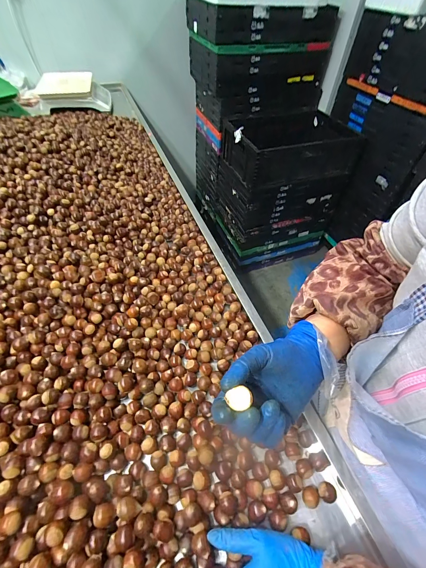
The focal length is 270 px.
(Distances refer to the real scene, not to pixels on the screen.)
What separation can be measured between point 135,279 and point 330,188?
3.932 ft

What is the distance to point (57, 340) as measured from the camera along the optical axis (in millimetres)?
444

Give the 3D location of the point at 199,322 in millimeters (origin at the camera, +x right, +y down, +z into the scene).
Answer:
(-25, 71, 490)

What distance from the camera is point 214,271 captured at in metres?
0.569

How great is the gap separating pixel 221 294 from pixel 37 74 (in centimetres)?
143.6

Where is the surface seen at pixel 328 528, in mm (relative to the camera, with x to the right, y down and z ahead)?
(143, 302, 329)

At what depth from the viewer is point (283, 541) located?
11.27 inches

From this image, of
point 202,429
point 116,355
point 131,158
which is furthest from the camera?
point 131,158

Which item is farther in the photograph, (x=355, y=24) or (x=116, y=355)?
(x=355, y=24)

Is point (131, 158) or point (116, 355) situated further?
point (131, 158)

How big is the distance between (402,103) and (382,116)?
116 mm

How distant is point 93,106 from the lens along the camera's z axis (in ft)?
3.592

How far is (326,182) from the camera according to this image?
1.304 m

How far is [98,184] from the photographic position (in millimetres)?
723

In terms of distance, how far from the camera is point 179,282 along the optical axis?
55.1 cm

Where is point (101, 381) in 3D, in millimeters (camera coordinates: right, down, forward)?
(-168, 148, 402)

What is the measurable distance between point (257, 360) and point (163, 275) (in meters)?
0.355

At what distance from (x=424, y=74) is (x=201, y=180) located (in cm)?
118.6

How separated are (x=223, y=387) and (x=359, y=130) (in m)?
1.455

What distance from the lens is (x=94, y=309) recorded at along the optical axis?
0.490 m

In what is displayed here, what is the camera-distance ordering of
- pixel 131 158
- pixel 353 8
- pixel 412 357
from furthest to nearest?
pixel 353 8, pixel 131 158, pixel 412 357

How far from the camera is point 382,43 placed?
40.58 inches

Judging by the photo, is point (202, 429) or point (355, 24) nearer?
point (202, 429)
